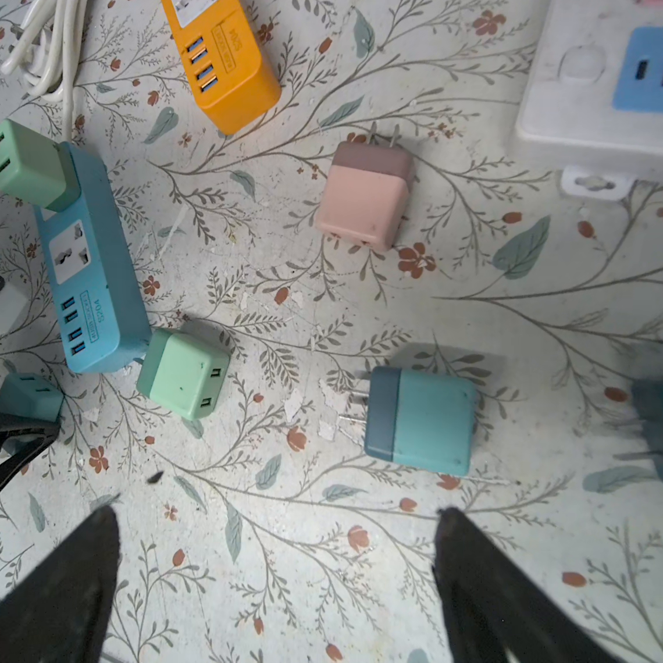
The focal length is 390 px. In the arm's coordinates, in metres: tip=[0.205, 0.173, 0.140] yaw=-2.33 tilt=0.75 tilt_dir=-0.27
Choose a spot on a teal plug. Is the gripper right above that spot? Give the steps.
Teal plug: pixel (420, 407)
Spot straight below the gripper: (360, 453)
Offset right in the picture ≈ 0.030 m
Offset up in the picture ≈ 0.021 m
Picture right, in the arm's axes = (cos(yaw), sin(yaw)) = (cos(-2.33), sin(-2.33)) = (-0.688, -0.725)
Picture up, in the arm's axes = (-sin(yaw), cos(yaw)) = (0.725, -0.688)
Move = offset right * picture right + offset up * picture up = 0.030 * (-0.688, -0.725) + 0.021 * (0.725, -0.688) = (-0.005, -0.036) m
Goal = tip + move = (0.205, 0.173) + (-0.005, -0.036) = (0.200, 0.137) m
Distance to move = sqrt((-0.005)^2 + (-0.036)^2) = 0.036 m
Lined up (within 0.02 m)? 0.036 >= 0.02, so no
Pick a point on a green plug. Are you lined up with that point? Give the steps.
Green plug: pixel (28, 160)
Spot straight below the gripper: (360, 453)
Offset right in the picture ≈ -0.189 m
Offset up in the picture ≈ 0.160 m
Picture right, in the arm's axes = (cos(yaw), sin(yaw)) = (cos(-2.33), sin(-2.33)) = (-0.688, -0.725)
Picture up, in the arm's axes = (-sin(yaw), cos(yaw)) = (0.725, -0.688)
Move = offset right * picture right + offset up * picture up = -0.189 * (-0.688, -0.725) + 0.160 * (0.725, -0.688) = (0.246, 0.027) m
Goal = tip + move = (0.205, 0.173) + (0.246, 0.027) = (0.451, 0.200) m
Distance to move = sqrt(0.246^2 + 0.027^2) = 0.247 m
Lined up (within 0.02 m)? 0.247 >= 0.02, so no
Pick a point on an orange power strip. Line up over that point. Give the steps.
Orange power strip: pixel (234, 82)
Spot straight below the gripper: (360, 453)
Offset right in the picture ≈ -0.065 m
Offset up in the picture ≈ 0.199 m
Picture right, in the arm's axes = (cos(yaw), sin(yaw)) = (cos(-2.33), sin(-2.33)) = (-0.688, -0.725)
Picture up, in the arm's axes = (-sin(yaw), cos(yaw)) = (0.725, -0.688)
Move = offset right * picture right + offset up * picture up = -0.065 * (-0.688, -0.725) + 0.199 * (0.725, -0.688) = (0.189, -0.090) m
Goal = tip + move = (0.205, 0.173) + (0.189, -0.090) = (0.394, 0.083) m
Distance to move = sqrt(0.189^2 + (-0.090)^2) = 0.209 m
Lined up already (within 0.02 m)? 0.209 >= 0.02, so no
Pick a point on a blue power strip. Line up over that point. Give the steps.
Blue power strip: pixel (102, 312)
Spot straight below the gripper: (360, 453)
Offset right in the picture ≈ -0.164 m
Offset up in the picture ≈ 0.074 m
Picture right, in the arm's axes = (cos(yaw), sin(yaw)) = (cos(-2.33), sin(-2.33)) = (-0.688, -0.725)
Picture up, in the arm's axes = (-sin(yaw), cos(yaw)) = (0.725, -0.688)
Move = offset right * picture right + offset up * picture up = -0.164 * (-0.688, -0.725) + 0.074 * (0.725, -0.688) = (0.166, 0.068) m
Goal = tip + move = (0.205, 0.173) + (0.166, 0.068) = (0.371, 0.241) m
Distance to move = sqrt(0.166^2 + 0.068^2) = 0.179 m
Lined up already (within 0.02 m)? 0.179 >= 0.02, so no
